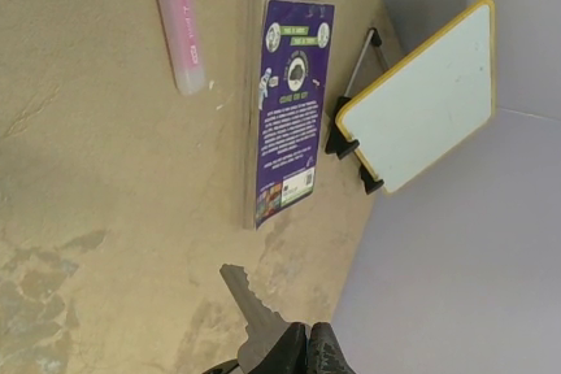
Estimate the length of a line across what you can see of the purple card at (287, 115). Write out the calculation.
True size ~ 19.4 cm
Endpoints: (276, 213), (301, 3)
Size in the image = sqrt((301 - 276)**2 + (213 - 3)**2) = 211 px
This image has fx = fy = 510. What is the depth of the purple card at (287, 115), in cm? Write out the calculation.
Depth = focal length * true size / size in the image = 510 * 19.4 / 211 = 46.9 cm
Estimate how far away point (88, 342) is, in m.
0.362
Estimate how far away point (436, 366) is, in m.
0.810
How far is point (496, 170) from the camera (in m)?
0.833
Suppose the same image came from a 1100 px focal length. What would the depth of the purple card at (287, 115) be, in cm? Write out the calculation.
Depth = focal length * true size / size in the image = 1100 * 19.4 / 211 = 101.1 cm
